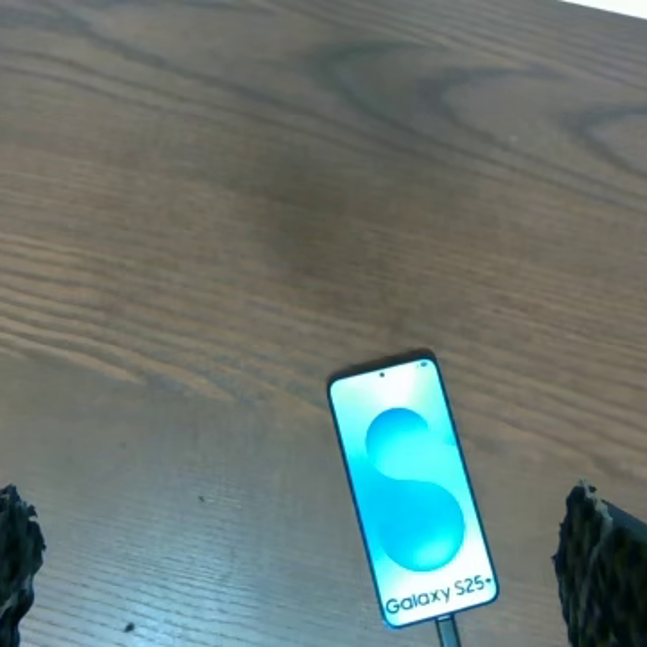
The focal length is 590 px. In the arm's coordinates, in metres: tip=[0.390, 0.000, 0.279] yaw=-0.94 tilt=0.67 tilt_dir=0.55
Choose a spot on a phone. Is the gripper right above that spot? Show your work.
Phone: pixel (419, 522)
Going straight down, the gripper lands at: (269, 471)
Gap right in the image ≈ 0.093 m
Gap up in the image ≈ -0.030 m
Image right, in the arm's axes = (cos(yaw), sin(yaw)) = (cos(-0.94), sin(-0.94)) = (0.590, -0.808)
Image up, in the arm's axes = (-sin(yaw), cos(yaw)) = (0.808, 0.590)
Move = gap right × image right + gap up × image up = 0.093 × (0.590, -0.808) + (-0.030) × (0.808, 0.590) = (0.031, -0.093) m
Goal = tip + move = (0.390, 0.000) + (0.031, -0.093) = (0.421, -0.093) m
Distance to move = √(0.031² + (-0.093)²) = 0.098 m
Lined up (within 0.02 m)? 0.098 ≥ 0.02, so no
